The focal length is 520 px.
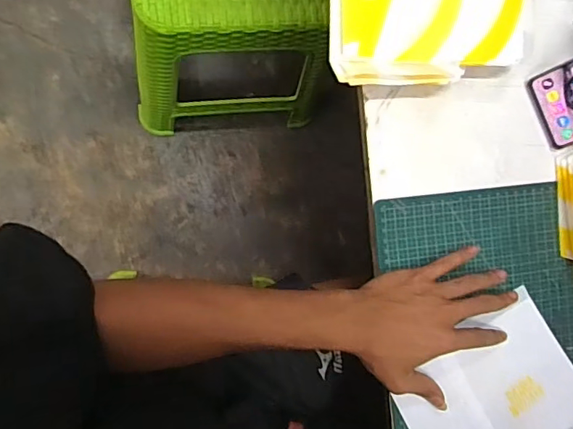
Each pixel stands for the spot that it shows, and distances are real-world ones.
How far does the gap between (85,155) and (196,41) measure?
493 millimetres

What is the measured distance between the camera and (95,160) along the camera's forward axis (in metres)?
1.08

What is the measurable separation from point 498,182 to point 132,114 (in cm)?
79.8

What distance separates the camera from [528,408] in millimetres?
494

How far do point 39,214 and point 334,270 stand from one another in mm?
618

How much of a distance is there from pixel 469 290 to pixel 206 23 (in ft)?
1.49

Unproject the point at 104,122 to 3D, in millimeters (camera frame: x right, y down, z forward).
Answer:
(-370, -184, 1081)

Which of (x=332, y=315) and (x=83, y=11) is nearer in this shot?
(x=332, y=315)

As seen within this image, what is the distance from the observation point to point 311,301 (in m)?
0.44

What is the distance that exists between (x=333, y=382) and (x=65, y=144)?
0.77m

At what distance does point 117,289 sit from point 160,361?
0.07 metres

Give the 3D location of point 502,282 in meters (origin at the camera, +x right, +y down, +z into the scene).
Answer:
(0.213, 0.068, 0.503)

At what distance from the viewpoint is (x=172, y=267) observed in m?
1.11

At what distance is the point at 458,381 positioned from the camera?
51.1 cm

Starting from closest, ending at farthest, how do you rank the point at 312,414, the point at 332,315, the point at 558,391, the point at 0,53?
1. the point at 332,315
2. the point at 558,391
3. the point at 312,414
4. the point at 0,53

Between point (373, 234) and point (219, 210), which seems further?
point (219, 210)

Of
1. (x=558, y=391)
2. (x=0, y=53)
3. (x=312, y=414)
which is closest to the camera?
(x=558, y=391)

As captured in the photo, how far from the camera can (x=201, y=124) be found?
3.654ft

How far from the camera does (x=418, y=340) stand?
45.5 centimetres

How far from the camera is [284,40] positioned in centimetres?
70.8

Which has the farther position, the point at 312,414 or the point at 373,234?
the point at 312,414

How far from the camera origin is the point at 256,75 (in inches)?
46.02

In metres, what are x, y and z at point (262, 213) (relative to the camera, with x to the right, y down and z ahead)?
(-0.053, 0.000, 1.142)
